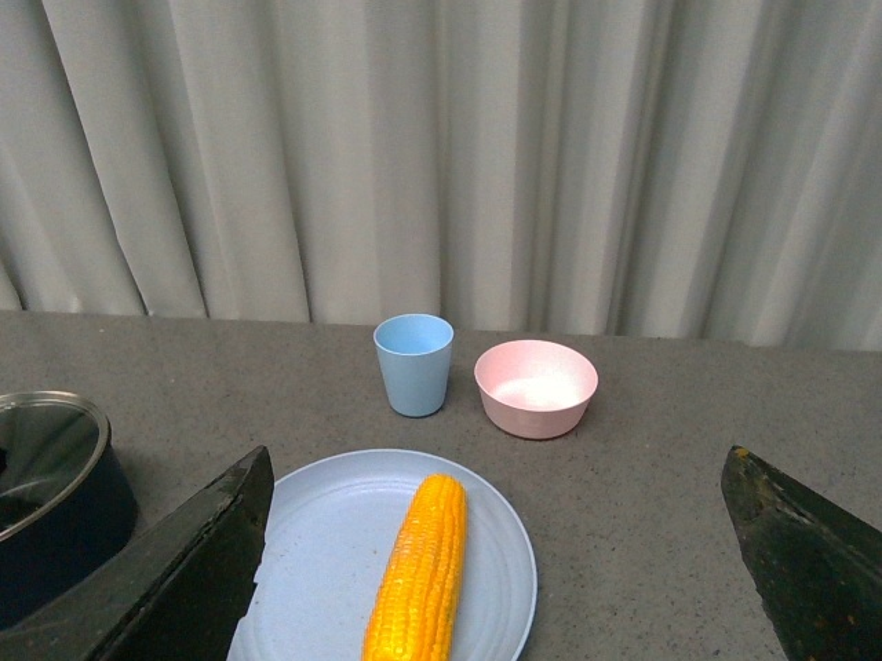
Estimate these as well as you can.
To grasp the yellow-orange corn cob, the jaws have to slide left.
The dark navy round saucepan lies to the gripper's left.
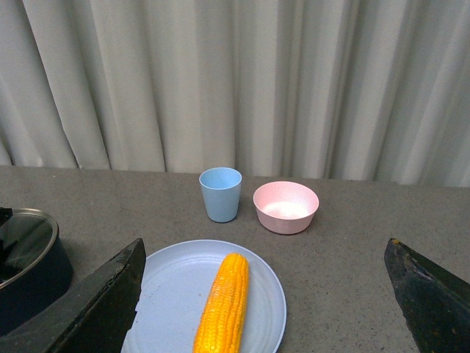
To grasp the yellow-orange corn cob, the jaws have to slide left.
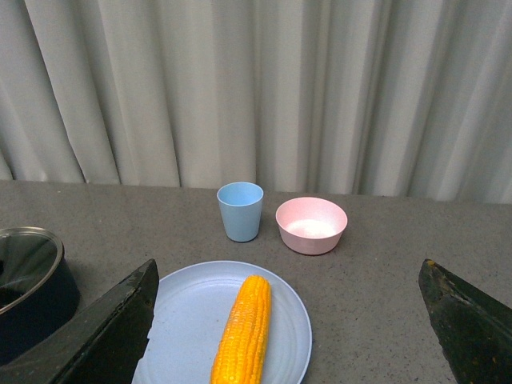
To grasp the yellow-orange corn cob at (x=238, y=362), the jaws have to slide left.
